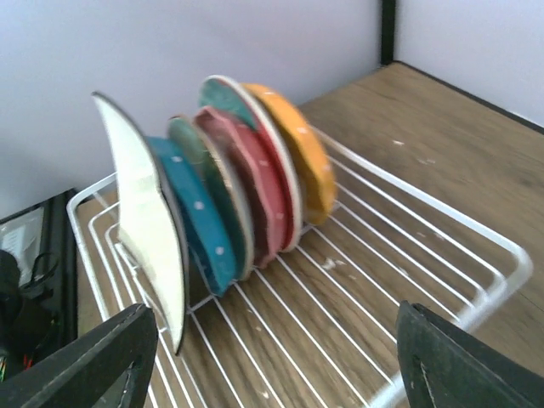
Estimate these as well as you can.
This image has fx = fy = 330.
- Tell me how far the end effector's fingertips are from the teal dotted plate @ (208, 241).
- 20.7cm.
